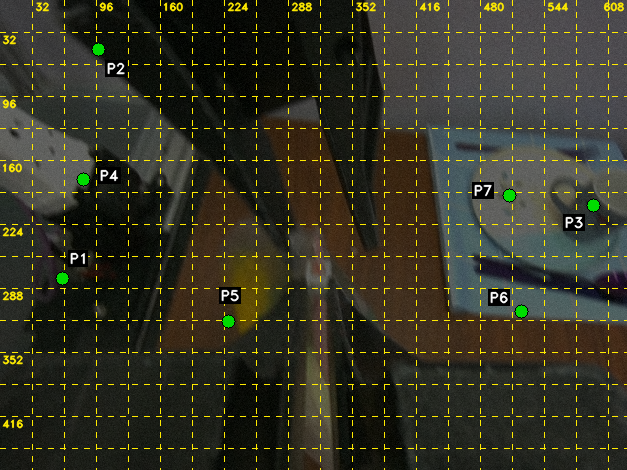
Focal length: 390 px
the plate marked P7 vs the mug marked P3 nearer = mug
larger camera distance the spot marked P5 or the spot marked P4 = spot marked P5
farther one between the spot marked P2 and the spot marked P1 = spot marked P1
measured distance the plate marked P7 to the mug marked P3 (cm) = 11.0
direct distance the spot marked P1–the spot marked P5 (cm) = 21.5
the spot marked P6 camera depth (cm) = 47.2
